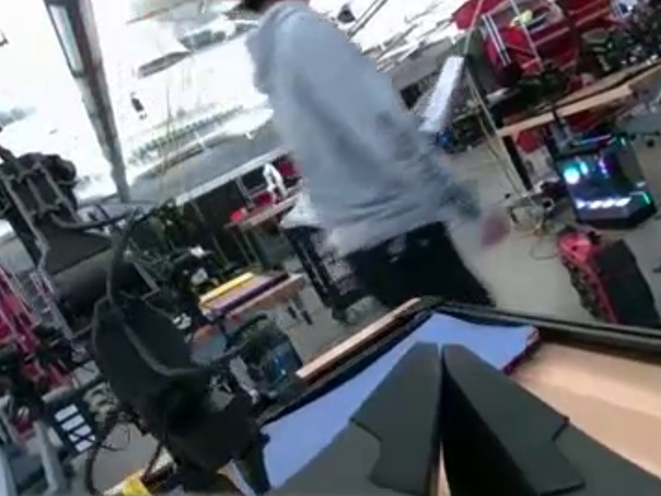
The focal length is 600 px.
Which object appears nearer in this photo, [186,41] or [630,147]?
[630,147]

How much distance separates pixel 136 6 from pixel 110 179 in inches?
53.93

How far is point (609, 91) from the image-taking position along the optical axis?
3.244 metres

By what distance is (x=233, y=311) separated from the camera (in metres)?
2.455

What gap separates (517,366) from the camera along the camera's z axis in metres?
0.587

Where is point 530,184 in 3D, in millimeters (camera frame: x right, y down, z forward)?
(1694, -536, 5019)

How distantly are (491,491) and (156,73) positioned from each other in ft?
18.341

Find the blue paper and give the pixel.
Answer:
(335,422)

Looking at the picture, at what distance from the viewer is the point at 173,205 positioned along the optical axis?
17.383ft

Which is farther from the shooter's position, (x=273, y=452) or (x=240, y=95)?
(x=240, y=95)

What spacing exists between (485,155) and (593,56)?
159.4 cm

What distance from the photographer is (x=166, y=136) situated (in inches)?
208.62

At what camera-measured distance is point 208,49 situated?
17.476ft

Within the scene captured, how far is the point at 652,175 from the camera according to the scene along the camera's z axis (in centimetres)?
428.0

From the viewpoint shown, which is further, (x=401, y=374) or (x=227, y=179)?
(x=227, y=179)

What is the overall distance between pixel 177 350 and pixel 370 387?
311 millimetres

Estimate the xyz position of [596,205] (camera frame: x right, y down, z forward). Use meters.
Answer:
(1.770, -0.286, 3.883)

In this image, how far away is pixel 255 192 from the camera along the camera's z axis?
5.363m
